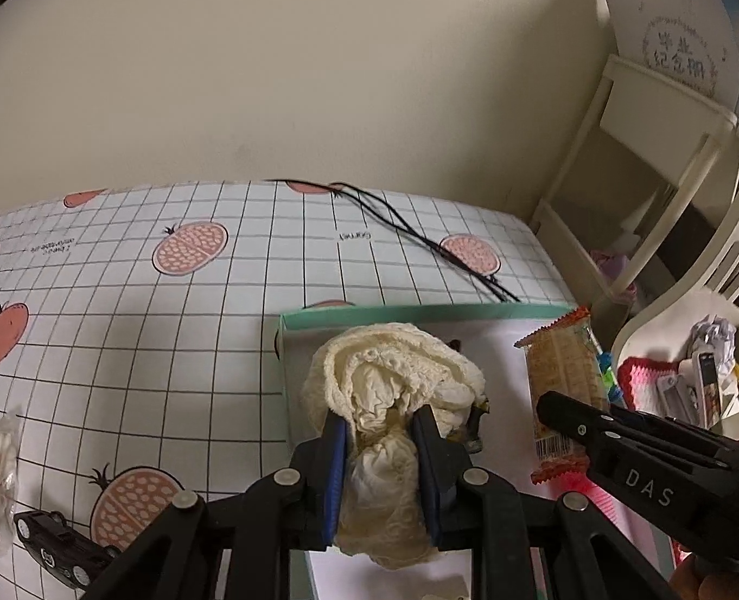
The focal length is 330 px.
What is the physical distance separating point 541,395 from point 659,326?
0.683 feet

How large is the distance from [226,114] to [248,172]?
8.5cm

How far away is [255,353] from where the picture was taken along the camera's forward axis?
19.6cm

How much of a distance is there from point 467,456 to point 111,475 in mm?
179

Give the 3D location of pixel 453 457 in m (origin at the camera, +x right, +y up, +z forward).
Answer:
(0.023, -0.043, 0.082)

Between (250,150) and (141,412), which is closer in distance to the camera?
(141,412)

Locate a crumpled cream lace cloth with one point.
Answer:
(378,391)

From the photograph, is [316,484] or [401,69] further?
[401,69]

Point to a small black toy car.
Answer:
[61, 548]

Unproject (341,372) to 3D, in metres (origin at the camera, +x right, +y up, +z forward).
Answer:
(-0.010, -0.025, 0.113)

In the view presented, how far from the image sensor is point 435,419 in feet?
0.363

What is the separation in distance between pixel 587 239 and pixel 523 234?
244mm

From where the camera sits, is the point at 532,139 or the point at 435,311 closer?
the point at 435,311

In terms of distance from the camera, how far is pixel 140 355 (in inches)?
6.85

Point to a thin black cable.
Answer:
[432,245]

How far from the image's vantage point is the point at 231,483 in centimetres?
14.0

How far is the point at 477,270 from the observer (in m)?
0.299

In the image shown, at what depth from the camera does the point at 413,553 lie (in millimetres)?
81

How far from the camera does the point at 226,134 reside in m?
0.344

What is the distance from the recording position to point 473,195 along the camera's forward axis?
460 millimetres
